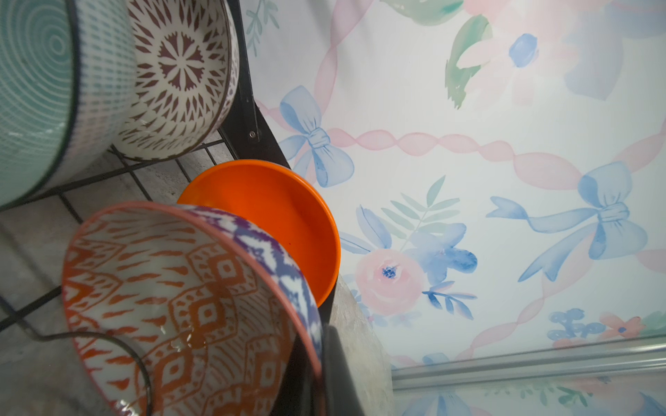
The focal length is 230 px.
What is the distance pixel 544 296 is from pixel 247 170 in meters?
0.506

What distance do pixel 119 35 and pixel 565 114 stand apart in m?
0.417

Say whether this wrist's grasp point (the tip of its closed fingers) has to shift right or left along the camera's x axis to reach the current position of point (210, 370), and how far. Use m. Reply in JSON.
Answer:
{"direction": "left", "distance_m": 0.056}

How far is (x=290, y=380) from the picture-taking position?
0.067m

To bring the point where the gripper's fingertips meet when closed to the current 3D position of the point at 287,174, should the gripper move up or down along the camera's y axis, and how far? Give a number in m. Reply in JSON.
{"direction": "up", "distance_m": 0.069}

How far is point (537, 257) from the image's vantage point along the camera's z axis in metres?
0.355

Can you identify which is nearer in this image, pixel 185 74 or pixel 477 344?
pixel 185 74

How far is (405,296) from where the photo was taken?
1.419 feet

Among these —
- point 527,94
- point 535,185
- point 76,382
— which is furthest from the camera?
point 535,185

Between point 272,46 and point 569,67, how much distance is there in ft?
1.130

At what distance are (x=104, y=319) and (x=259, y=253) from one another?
0.309 feet

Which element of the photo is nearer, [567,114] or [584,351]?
[567,114]

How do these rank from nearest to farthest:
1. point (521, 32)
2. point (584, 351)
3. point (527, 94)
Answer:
point (521, 32) < point (527, 94) < point (584, 351)

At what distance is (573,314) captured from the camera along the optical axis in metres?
0.383

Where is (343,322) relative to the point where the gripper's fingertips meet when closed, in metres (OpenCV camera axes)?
(0.046, 0.121, 0.276)

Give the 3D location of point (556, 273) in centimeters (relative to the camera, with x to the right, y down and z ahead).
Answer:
(37.5, 9.5, 36.0)

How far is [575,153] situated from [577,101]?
0.060m

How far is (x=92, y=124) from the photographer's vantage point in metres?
0.069

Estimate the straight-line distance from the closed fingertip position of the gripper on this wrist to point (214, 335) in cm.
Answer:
6.9

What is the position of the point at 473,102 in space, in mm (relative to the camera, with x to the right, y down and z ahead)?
(197, -123, 289)

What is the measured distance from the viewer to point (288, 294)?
0.069 metres

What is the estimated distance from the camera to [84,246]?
89 mm

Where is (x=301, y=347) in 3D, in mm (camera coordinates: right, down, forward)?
(-5, 45, 80)

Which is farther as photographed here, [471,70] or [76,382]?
[471,70]

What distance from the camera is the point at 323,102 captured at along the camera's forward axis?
0.319 meters

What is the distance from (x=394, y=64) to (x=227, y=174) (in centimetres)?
25.6

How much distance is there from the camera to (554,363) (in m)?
0.403
